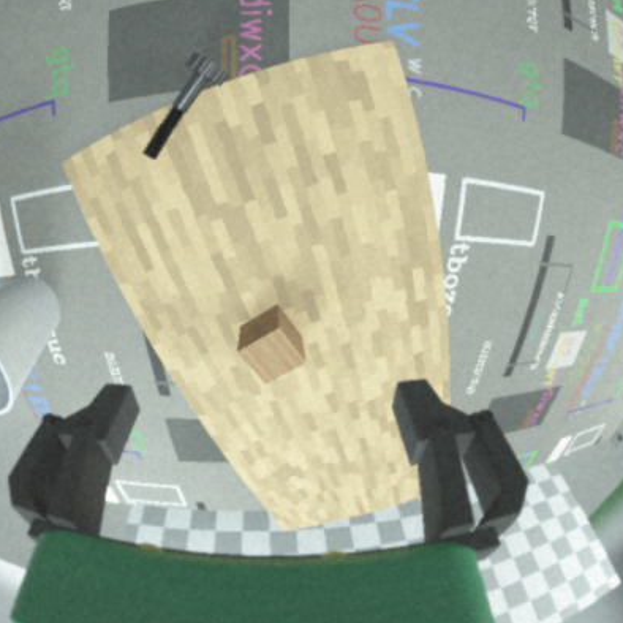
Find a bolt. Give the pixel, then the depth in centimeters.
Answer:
(185, 100), 18.2 centimeters

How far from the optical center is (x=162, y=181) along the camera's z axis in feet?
0.730

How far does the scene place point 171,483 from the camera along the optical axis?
1.285 feet

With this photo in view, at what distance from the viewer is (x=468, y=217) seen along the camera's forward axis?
26.5 centimetres

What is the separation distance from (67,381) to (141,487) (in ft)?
0.647

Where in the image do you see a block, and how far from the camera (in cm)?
(271,345), 25.5 cm

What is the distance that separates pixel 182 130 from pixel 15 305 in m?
0.186

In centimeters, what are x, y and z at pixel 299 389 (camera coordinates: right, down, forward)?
(-1.1, 7.6, 32.8)

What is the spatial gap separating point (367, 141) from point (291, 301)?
13.9cm

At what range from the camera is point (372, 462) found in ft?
1.318

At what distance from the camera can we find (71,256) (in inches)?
9.43

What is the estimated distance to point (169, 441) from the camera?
0.352 meters

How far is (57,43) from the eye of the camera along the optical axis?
0.506ft

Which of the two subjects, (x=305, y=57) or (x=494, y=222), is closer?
(x=305, y=57)

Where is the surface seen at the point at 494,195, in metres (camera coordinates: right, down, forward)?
(0.158, -0.098, 0.258)

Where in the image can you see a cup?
[7,336]

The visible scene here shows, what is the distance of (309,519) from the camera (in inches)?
18.15

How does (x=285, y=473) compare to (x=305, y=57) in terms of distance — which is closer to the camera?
(x=305, y=57)

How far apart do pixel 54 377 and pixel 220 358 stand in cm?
19.5
